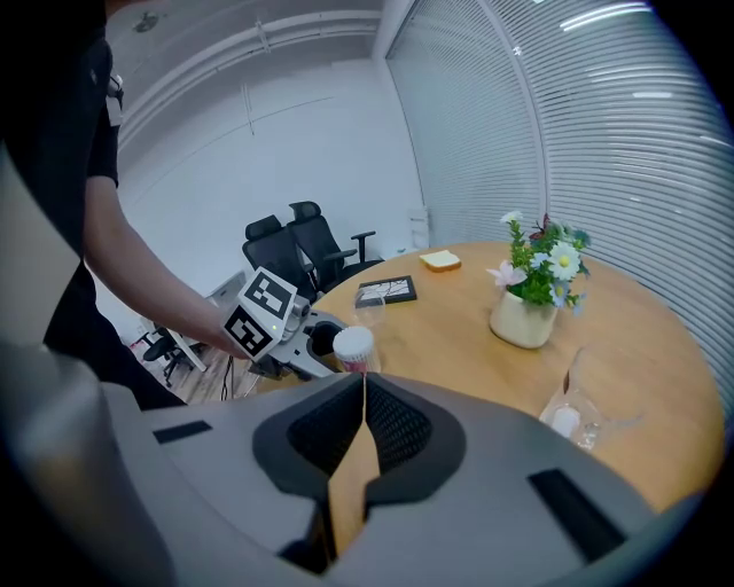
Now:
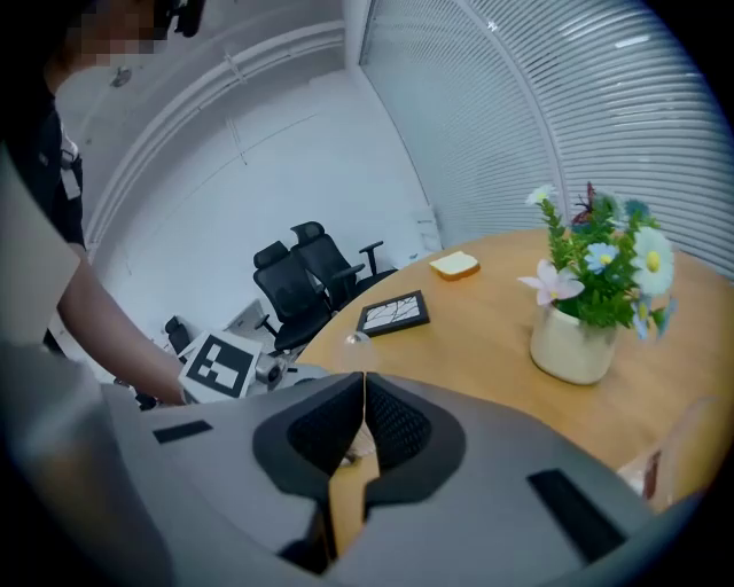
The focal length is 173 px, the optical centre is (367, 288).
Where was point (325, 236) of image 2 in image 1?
[320, 218]
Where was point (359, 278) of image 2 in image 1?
[347, 263]
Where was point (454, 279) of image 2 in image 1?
[439, 271]
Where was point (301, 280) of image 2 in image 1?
[290, 257]
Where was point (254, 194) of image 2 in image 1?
[255, 165]
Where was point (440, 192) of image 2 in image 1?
[437, 195]
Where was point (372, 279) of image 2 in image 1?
[359, 265]
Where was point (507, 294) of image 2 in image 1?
[479, 287]
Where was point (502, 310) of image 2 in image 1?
[473, 297]
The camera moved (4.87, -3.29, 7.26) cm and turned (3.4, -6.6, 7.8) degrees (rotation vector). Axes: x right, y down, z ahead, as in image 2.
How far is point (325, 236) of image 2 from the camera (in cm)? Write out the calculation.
In image 1: (320, 218)
Lens distortion: small
Without the rotation = (320, 218) rotated by (-3.4, 6.6, -7.8) degrees = (334, 237)
Parallax in x = 334 - 325 = 9 px, too small to triangulate
Depth ≈ 154.5 cm
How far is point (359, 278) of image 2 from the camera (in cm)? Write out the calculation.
In image 1: (347, 263)
Lens distortion: small
Without the rotation = (347, 263) rotated by (-3.4, 6.6, -7.8) degrees = (365, 275)
Parallax in x = 365 - 359 = 6 px, too small to triangulate
Depth ≈ 173.6 cm
